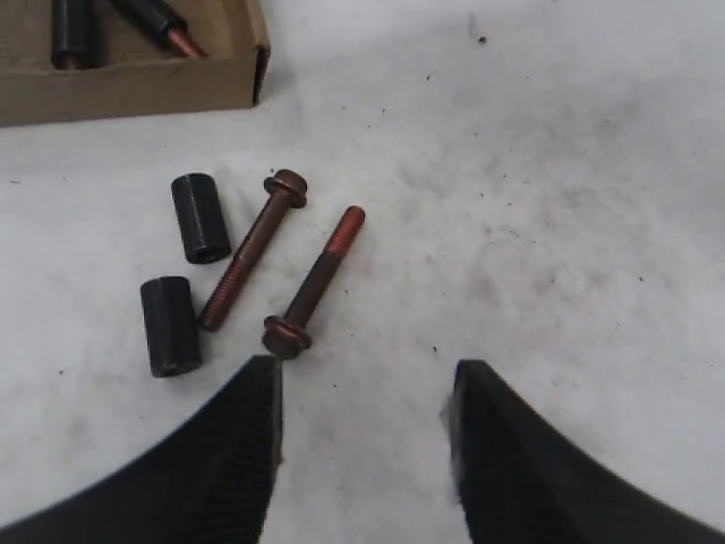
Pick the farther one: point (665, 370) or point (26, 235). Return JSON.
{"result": "point (665, 370)"}

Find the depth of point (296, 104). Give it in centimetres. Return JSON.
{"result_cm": 26.3}

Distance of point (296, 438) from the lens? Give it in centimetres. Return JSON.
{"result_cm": 20.8}

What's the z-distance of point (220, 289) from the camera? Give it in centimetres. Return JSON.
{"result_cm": 21.5}

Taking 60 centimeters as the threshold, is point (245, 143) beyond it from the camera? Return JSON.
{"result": false}

